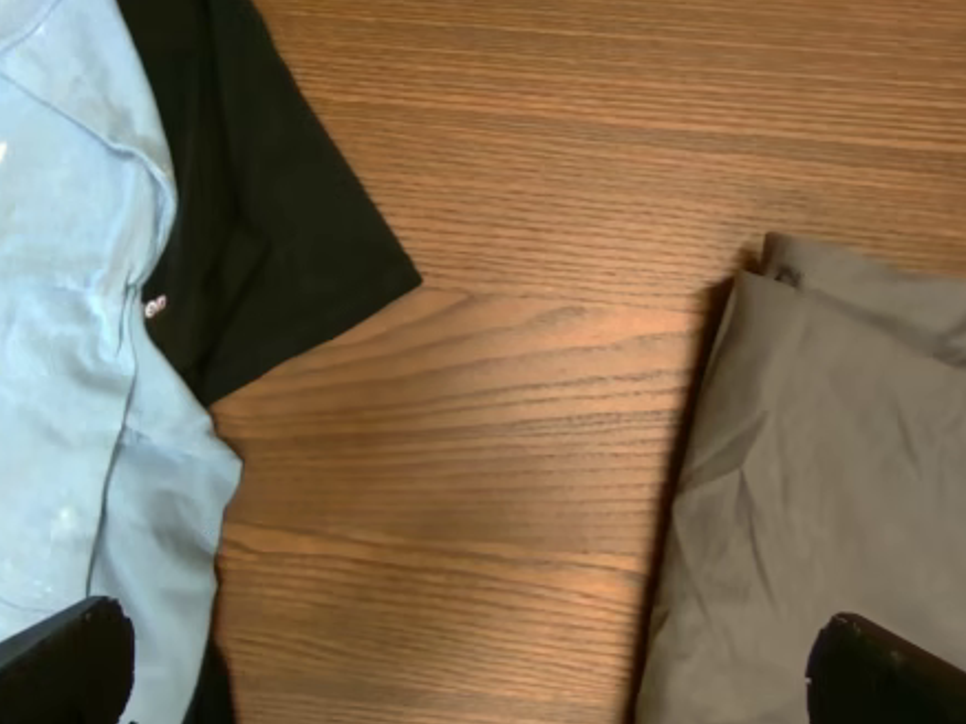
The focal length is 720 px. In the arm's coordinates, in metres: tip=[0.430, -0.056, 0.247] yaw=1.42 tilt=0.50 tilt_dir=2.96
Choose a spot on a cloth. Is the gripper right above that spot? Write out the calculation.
Cloth: at (931, 480)
Going straight down, the gripper lands at: (467, 480)
Offset right in the picture: about 0.213 m
Offset up in the picture: about 0.003 m
Picture right, in the arm's axes = (cos(yaw), sin(yaw)) = (cos(1.42), sin(1.42)) = (0.150, 0.989)
Picture up, in the arm's axes = (-sin(yaw), cos(yaw)) = (-0.989, 0.150)
Move = offset right * picture right + offset up * picture up = 0.213 * (0.150, 0.989) + 0.003 * (-0.989, 0.150) = (0.029, 0.211) m
Target = tip + move = (0.430, -0.056) + (0.029, 0.211) = (0.459, 0.155) m
Distance to move = sqrt(0.029^2 + 0.211^2) = 0.213 m
Lined up (within 0.02 m)? 0.213 >= 0.02, so no
